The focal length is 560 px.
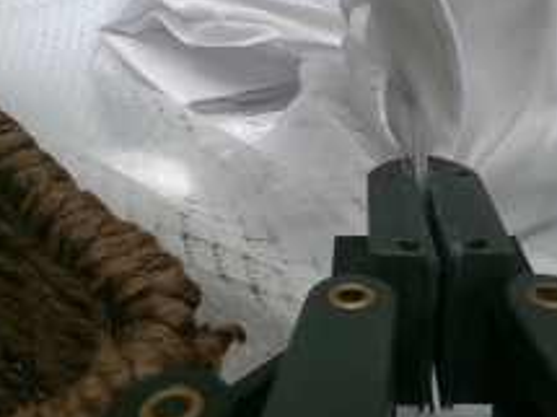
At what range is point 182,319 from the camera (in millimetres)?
71

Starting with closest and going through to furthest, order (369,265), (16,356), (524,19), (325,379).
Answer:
(325,379) → (369,265) → (524,19) → (16,356)

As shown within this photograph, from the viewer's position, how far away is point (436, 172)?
9.7 centimetres

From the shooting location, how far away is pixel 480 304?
74 mm

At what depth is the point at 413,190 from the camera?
0.312 feet

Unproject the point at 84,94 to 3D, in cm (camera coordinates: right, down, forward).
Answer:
(-9.0, -5.4, 27.6)

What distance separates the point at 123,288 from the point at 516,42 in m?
0.101

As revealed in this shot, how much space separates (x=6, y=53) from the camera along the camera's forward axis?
29.2cm

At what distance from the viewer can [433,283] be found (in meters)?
0.079

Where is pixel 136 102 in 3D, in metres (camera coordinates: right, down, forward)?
(-0.064, -0.049, 0.266)

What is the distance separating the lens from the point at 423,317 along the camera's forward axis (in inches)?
3.02

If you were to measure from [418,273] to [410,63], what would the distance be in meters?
0.063

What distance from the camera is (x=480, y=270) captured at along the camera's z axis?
73 millimetres

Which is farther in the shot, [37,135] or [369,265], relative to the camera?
[37,135]

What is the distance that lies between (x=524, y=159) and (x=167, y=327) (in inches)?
4.38

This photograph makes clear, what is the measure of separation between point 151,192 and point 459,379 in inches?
7.10

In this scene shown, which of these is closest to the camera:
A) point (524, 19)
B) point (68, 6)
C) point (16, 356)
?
point (524, 19)

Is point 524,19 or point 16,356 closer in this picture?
point 524,19

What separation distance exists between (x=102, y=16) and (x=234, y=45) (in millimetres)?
105

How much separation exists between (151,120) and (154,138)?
0.035 feet

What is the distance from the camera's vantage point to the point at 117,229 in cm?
8.3

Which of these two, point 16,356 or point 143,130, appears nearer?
point 16,356

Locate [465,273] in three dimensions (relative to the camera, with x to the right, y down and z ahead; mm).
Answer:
(25, 9, 74)
